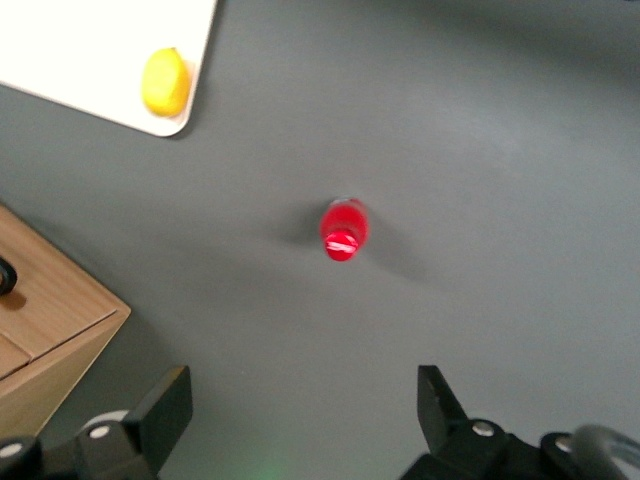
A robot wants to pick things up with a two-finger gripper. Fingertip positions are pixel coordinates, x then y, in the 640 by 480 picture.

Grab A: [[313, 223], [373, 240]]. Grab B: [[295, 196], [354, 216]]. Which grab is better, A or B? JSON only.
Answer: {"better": "A", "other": "slips"}

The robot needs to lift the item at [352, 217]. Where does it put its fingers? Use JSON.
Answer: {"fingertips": [[314, 227], [370, 236]]}

